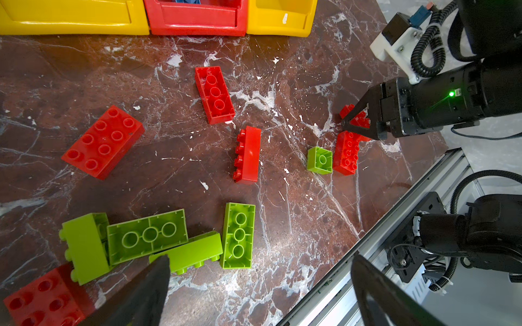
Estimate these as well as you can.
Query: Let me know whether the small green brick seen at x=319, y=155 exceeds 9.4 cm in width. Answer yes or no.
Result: No
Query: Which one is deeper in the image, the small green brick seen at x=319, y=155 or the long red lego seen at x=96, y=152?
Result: The small green brick
